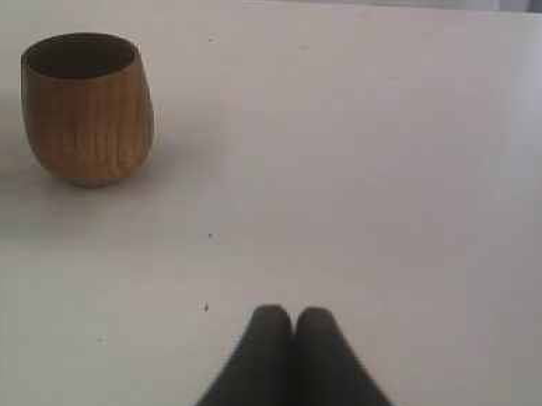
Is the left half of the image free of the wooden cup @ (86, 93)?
No.
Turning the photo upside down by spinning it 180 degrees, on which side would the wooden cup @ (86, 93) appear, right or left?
Right.
